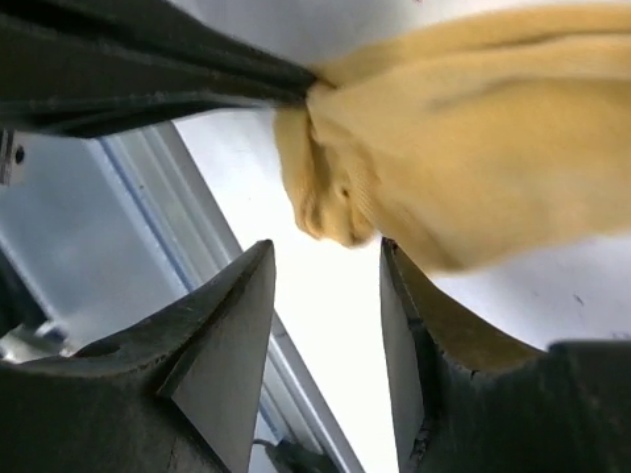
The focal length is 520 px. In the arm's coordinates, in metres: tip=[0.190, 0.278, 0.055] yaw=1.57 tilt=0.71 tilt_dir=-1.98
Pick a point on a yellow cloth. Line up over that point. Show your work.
Yellow cloth: pixel (481, 139)
Spot straight below the gripper: (382, 205)
Error right in the picture ≈ 0.028 m
Error up in the picture ≈ 0.032 m
Picture right, in the arm's axes = (cos(yaw), sin(yaw)) = (cos(1.57), sin(1.57)) = (0.001, 1.000)
Picture up, in the arm's axes = (-sin(yaw), cos(yaw)) = (-1.000, 0.001)
Move = error right × picture right + error up × picture up = 0.028 × (0.001, 1.000) + 0.032 × (-1.000, 0.001) = (-0.032, 0.028) m
New position = tip + move = (0.190, 0.278) + (-0.032, 0.028) = (0.158, 0.306) m
Distance to move = √((-0.032)² + 0.028²) = 0.043 m
Lined up to begin with (within 0.02 m)? 0.043 ≥ 0.02, so no
